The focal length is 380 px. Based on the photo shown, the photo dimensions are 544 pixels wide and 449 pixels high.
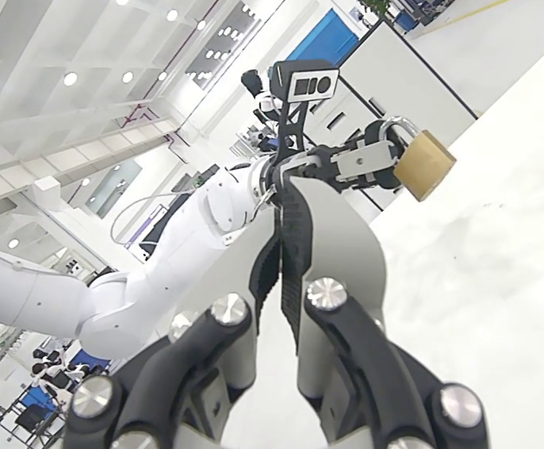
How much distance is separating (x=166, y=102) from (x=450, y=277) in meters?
6.444

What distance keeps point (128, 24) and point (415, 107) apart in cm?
472.6

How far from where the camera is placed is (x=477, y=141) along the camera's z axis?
0.526 meters

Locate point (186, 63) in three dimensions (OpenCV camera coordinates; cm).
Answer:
(-135.8, -267.2, 603.0)

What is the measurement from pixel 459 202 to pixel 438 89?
1688mm

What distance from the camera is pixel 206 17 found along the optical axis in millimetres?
5889

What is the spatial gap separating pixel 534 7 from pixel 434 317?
11.952 feet

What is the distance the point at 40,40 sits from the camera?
3.999 metres

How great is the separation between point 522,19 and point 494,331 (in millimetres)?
3648

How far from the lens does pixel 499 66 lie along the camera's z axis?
265.3 cm

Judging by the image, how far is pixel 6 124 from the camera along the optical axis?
4.467 metres

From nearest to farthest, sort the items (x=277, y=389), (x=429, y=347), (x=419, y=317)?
(x=429, y=347) → (x=419, y=317) → (x=277, y=389)

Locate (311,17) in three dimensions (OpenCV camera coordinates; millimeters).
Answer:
(654, -3218, 5636)

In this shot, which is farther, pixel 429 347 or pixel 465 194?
pixel 465 194

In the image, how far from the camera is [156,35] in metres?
5.702

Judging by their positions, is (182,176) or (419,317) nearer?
(419,317)

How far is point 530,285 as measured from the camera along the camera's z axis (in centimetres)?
29.1

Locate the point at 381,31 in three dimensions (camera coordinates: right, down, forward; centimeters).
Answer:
(56.0, -96.3, 182.2)

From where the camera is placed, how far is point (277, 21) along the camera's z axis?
5635 millimetres

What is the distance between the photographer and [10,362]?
198.52 inches

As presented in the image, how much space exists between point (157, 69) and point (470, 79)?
4822mm

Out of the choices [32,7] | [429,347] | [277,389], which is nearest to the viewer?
[429,347]
